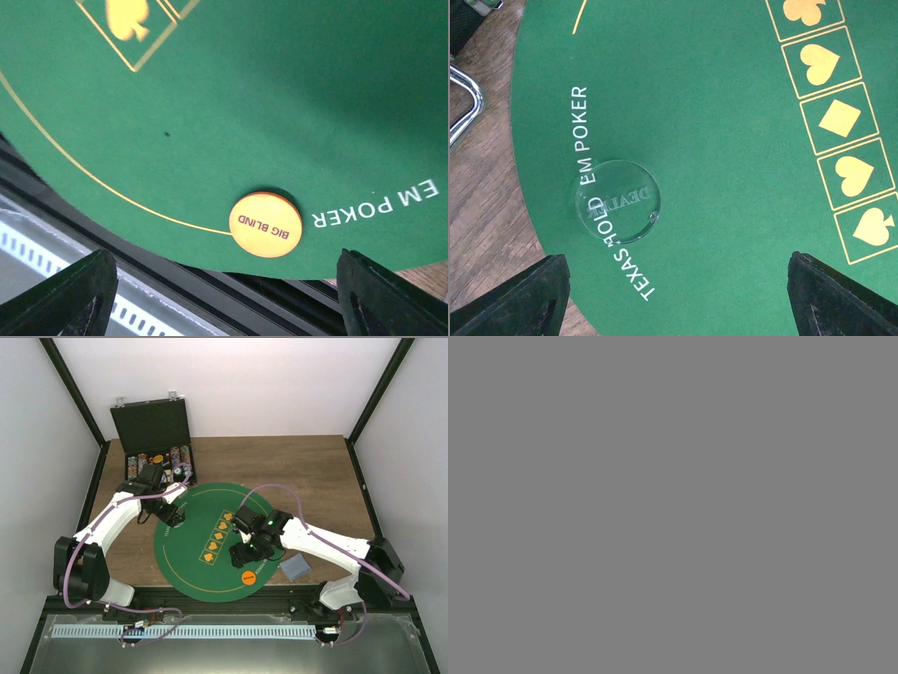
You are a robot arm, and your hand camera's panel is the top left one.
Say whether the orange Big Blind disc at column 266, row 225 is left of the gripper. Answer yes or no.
no

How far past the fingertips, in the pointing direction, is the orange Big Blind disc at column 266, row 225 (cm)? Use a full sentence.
The gripper's remaining advance to be level with the orange Big Blind disc at column 266, row 225 is 7.7 centimetres.

